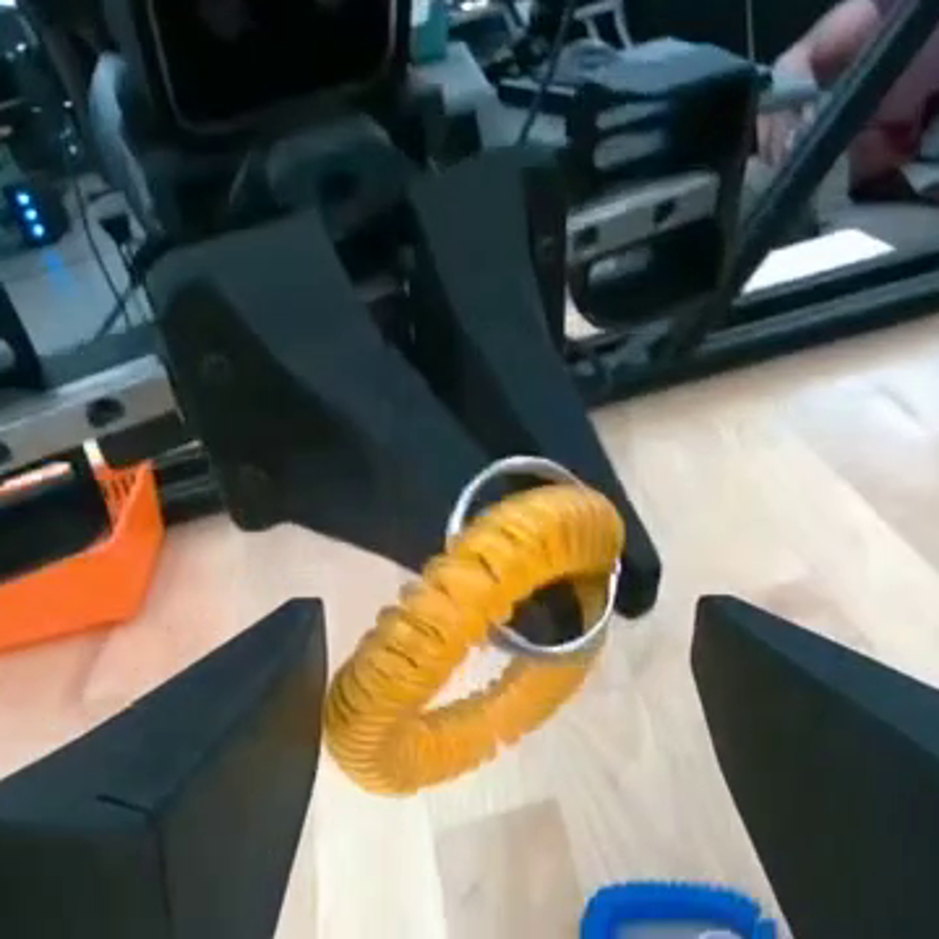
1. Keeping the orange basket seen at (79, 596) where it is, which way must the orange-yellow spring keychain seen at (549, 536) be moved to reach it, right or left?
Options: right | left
left
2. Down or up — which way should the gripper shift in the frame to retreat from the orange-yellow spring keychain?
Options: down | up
down
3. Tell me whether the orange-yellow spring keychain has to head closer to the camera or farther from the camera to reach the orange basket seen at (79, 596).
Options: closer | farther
farther
